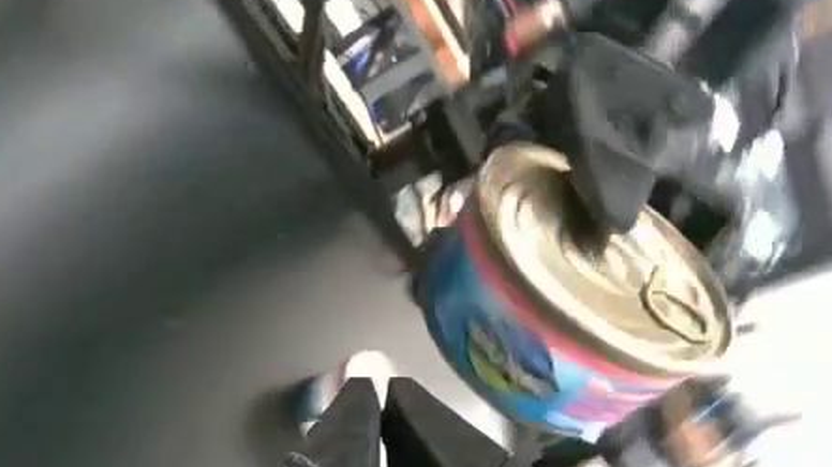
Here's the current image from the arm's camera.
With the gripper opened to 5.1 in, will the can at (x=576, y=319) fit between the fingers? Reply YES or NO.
YES
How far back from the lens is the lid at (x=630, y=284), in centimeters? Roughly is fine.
18
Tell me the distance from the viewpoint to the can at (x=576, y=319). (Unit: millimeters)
150
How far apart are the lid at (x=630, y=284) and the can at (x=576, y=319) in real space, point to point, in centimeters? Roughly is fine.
4
